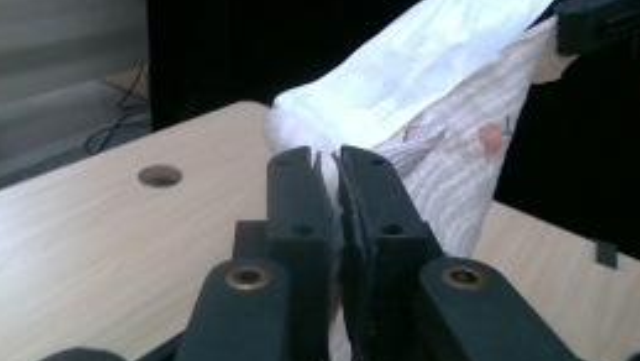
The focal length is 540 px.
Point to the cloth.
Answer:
(465, 166)

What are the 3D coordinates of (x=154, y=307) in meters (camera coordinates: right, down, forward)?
(-0.133, 0.102, 0.424)

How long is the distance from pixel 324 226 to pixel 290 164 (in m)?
0.024

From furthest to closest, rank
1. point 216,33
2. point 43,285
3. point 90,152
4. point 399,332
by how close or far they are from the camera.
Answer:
point 90,152
point 216,33
point 43,285
point 399,332

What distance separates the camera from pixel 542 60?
274 millimetres

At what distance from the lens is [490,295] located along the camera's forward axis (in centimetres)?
6.8

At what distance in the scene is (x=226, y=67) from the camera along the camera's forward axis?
146.1cm

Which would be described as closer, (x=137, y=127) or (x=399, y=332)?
(x=399, y=332)

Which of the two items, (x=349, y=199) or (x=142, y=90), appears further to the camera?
(x=142, y=90)

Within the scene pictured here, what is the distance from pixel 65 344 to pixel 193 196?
0.218 metres

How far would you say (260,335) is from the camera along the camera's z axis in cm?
6.1

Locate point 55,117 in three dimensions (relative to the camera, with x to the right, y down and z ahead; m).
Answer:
(-1.047, -0.249, 2.032)

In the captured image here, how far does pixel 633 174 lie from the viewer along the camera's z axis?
106.8cm

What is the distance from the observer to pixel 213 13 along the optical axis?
4.581 ft

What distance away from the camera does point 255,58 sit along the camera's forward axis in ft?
4.620

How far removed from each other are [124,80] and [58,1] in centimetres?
79.7

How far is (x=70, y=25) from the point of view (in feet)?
5.416

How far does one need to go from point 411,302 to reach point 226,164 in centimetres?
56.8
